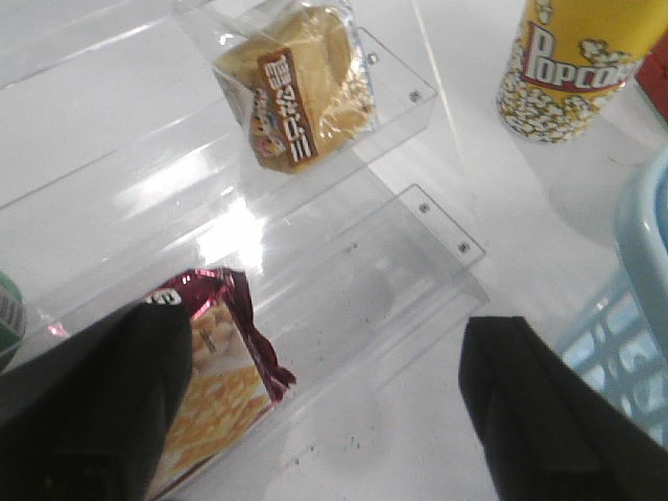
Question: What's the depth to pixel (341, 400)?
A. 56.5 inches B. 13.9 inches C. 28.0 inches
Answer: B.

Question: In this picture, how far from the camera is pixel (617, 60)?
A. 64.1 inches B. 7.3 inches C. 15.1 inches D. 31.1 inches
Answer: C.

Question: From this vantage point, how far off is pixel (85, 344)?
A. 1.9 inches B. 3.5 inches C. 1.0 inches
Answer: B.

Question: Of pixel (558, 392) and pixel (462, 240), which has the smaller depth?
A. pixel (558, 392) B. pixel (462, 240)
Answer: A.

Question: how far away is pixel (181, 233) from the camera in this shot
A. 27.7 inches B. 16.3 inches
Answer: B.

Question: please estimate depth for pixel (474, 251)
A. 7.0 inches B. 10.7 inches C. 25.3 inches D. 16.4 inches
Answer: D.

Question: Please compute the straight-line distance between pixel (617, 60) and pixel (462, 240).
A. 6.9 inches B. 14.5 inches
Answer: A.

